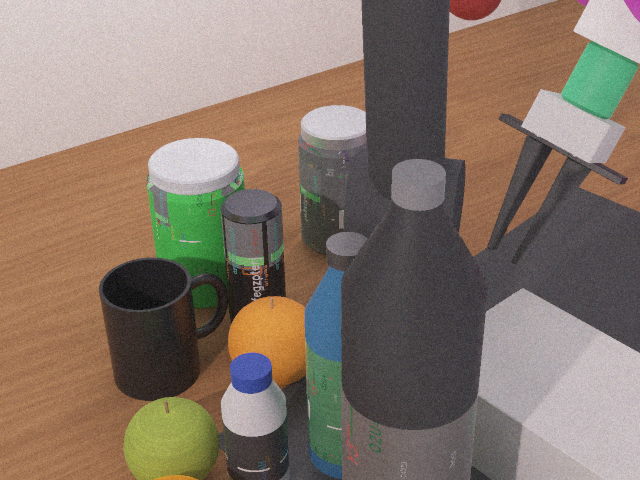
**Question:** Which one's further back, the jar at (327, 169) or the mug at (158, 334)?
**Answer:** The jar

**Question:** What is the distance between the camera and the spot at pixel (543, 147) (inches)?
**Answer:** About 33.2 inches

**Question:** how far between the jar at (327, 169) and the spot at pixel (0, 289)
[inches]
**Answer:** About 13.5 inches

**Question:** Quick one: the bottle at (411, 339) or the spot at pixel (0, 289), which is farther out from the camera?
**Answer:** The spot at pixel (0, 289)

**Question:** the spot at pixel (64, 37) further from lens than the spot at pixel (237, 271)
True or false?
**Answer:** True

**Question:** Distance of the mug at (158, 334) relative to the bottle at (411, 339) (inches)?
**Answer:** About 12.3 inches

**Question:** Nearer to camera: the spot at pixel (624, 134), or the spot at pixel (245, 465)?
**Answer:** The spot at pixel (245, 465)

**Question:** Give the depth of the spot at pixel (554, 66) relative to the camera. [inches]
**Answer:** About 55.7 inches

